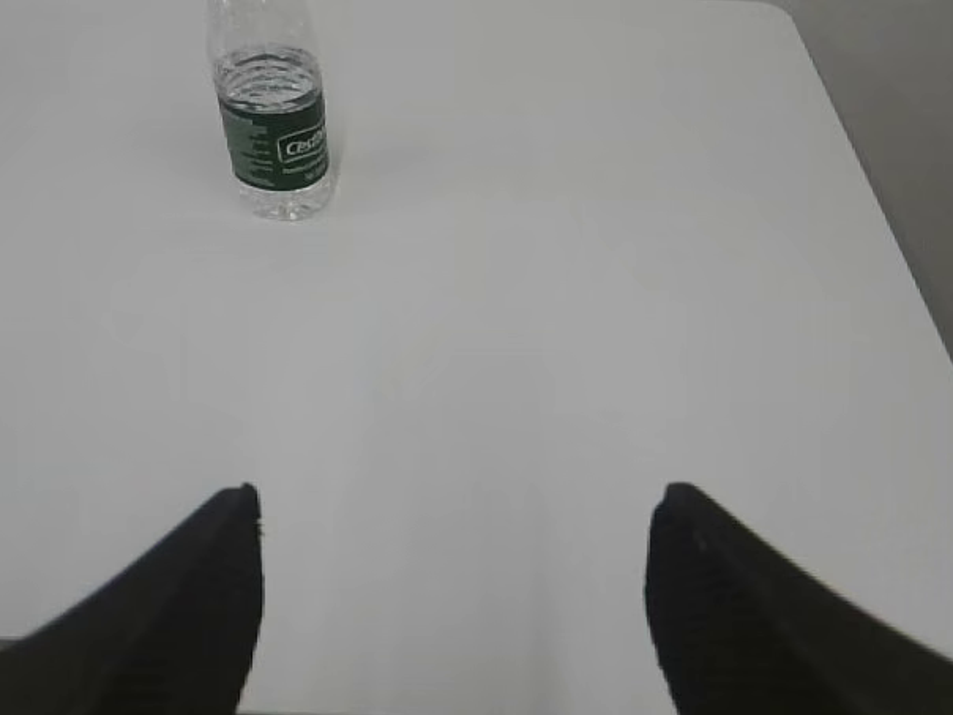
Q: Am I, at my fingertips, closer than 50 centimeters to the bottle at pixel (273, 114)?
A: yes
